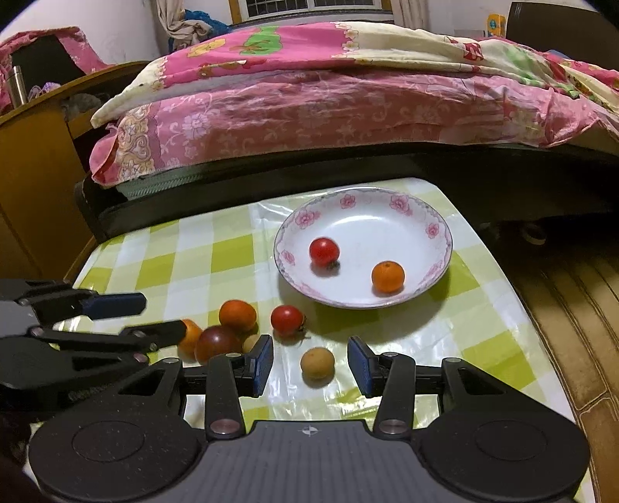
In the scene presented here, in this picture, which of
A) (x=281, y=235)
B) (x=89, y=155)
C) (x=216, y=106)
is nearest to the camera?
(x=281, y=235)

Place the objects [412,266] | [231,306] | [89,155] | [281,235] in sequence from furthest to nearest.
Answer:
1. [89,155]
2. [281,235]
3. [412,266]
4. [231,306]

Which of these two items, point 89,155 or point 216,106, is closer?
point 216,106

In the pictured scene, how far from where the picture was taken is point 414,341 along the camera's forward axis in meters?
0.232

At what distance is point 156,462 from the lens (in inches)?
1.55

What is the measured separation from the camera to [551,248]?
628mm

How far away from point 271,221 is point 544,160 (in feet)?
1.686

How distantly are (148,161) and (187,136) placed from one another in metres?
0.078

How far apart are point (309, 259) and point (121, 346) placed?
0.707 ft

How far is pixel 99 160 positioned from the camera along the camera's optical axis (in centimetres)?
33.9

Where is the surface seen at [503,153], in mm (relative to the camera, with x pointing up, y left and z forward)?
(200, -319, 370)

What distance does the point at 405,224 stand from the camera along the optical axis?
31.8cm

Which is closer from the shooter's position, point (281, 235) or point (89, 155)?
point (281, 235)

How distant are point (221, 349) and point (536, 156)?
57.7 cm

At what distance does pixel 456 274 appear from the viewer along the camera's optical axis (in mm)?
271

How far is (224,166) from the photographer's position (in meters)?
0.388

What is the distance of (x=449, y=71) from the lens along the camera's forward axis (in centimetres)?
32.9

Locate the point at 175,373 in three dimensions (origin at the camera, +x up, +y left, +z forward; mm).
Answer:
(-31, 42, 78)

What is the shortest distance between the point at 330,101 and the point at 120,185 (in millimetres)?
366

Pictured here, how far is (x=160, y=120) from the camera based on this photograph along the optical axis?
0.334 metres

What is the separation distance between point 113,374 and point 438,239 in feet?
0.959

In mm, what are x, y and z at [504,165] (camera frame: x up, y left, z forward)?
(185, -331, 384)
